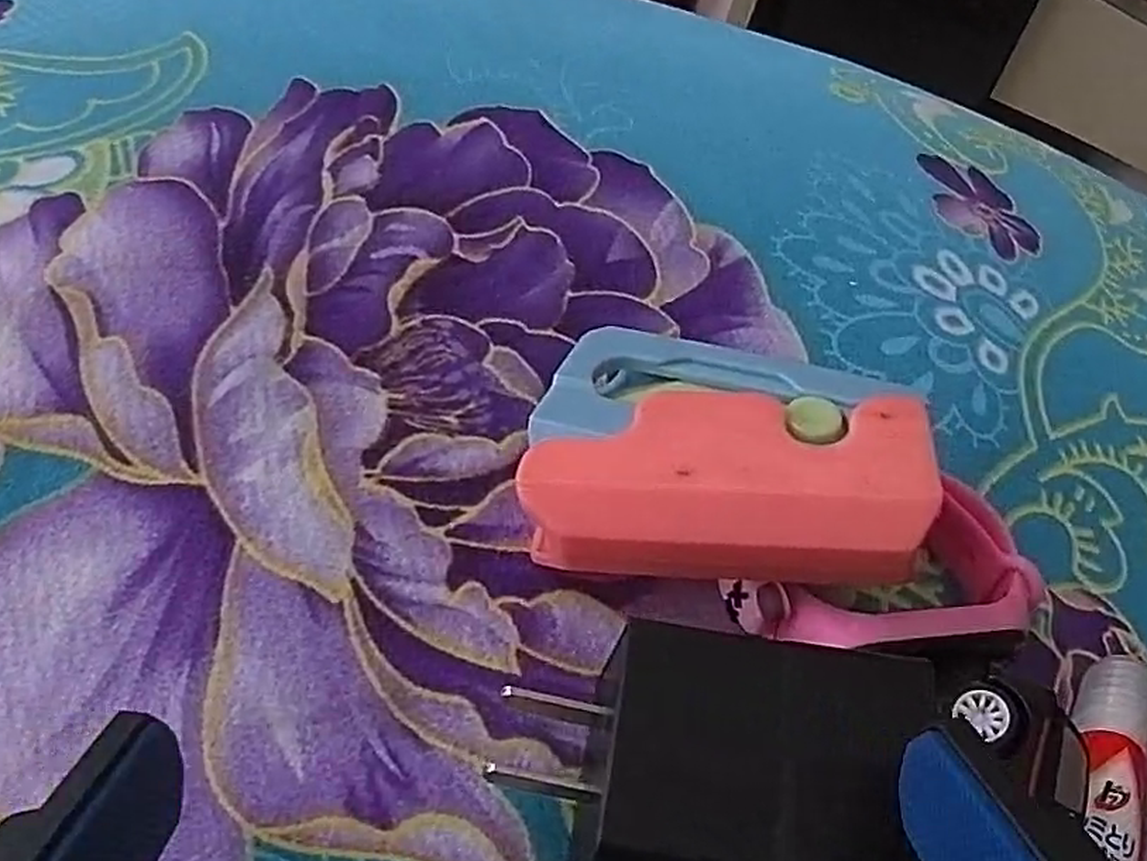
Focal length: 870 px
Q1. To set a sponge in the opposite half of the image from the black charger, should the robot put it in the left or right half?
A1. left

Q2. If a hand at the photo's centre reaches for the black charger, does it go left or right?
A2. right

